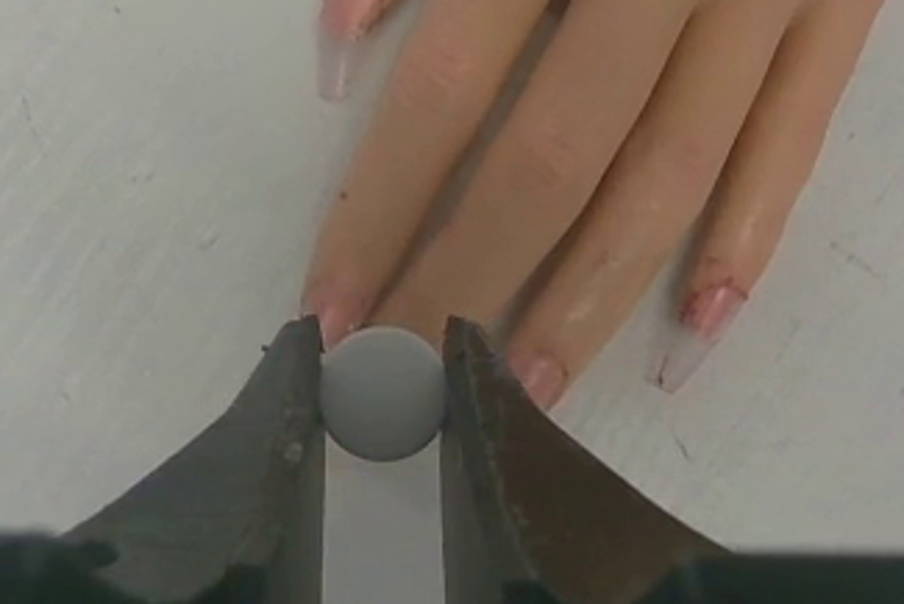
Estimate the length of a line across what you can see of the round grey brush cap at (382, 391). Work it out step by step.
Physical size: about 1.6 cm
Opposite edges: (382, 327), (382, 460)
Size in the image = 460 - 327 = 133 px
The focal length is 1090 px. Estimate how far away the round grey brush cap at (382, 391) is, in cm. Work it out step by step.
Depth = focal length * physical size / size in the image = 1090 * 1.6 / 133 = 13.1 cm
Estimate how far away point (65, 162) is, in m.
0.18
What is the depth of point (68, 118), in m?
0.19
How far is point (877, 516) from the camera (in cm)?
17.5
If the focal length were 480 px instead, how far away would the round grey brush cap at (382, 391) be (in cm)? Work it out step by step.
Depth = focal length * physical size / size in the image = 480 * 1.6 / 133 = 5.8 cm
